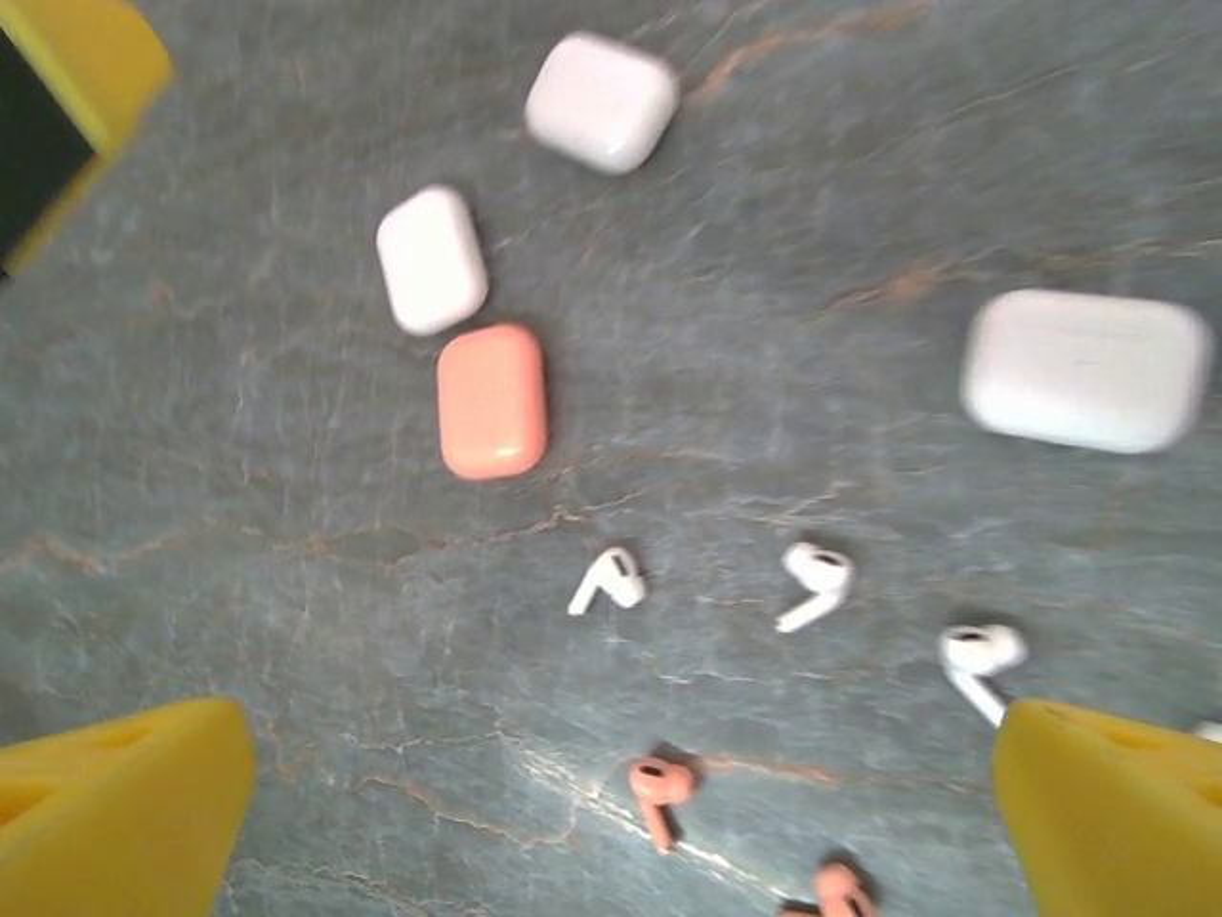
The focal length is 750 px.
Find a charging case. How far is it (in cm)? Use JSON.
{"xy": [1083, 371], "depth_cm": 21.3}
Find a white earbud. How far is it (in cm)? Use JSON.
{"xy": [613, 574], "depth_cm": 26.9}
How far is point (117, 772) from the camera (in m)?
0.071
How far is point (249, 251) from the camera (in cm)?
37.7
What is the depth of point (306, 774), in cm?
32.7
